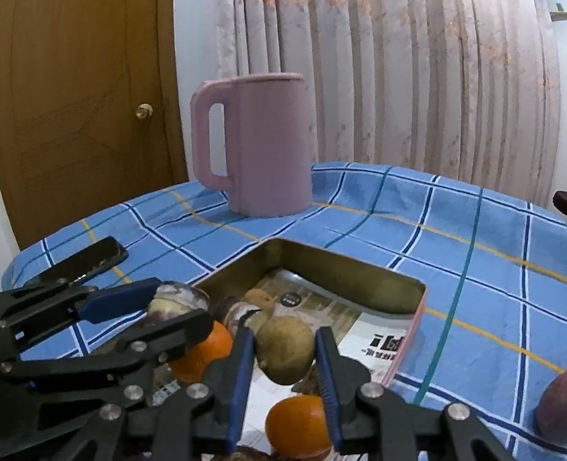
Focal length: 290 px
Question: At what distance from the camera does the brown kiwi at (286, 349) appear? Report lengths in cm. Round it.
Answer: 10 centimeters

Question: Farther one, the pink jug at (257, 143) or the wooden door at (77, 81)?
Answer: The wooden door

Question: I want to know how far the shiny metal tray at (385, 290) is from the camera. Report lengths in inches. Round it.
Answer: 9 inches

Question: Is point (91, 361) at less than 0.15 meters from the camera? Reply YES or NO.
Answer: YES

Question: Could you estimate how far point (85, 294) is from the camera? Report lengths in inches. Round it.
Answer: 5 inches

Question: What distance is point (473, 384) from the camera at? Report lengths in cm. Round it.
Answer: 15 centimeters

